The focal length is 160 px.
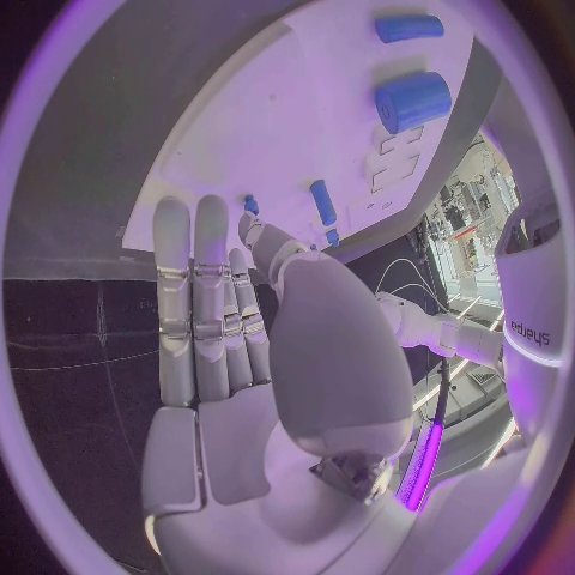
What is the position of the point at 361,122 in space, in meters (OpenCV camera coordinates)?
(0.076, -0.125, 0.112)

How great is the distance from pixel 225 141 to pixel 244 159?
0.080 feet

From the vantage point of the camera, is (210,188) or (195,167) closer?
(195,167)

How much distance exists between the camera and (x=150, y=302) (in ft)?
2.002

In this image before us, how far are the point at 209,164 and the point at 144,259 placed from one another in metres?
0.166

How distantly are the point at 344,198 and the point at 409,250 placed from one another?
699mm

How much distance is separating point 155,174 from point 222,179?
0.204ft

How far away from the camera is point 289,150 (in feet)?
0.425

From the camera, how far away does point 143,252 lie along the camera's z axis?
17.6cm

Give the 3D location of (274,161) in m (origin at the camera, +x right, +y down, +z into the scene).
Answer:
(-0.006, -0.097, 0.137)

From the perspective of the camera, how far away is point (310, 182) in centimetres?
17.7

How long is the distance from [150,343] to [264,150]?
2.606ft

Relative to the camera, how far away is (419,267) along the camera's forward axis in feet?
2.058

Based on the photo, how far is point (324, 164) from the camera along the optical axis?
0.156 metres

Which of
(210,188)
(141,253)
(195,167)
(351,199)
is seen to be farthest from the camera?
(351,199)

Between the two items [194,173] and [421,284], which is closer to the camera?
[194,173]

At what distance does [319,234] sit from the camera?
0.307 metres

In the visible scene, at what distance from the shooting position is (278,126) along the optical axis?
10.6cm

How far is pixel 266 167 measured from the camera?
5.52 inches

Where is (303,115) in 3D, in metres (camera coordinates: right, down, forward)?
(0.018, -0.111, 0.102)

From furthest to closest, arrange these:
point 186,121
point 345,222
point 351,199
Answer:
point 345,222 > point 351,199 > point 186,121

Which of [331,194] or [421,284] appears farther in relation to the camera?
[421,284]

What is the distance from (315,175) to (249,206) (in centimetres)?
8.2
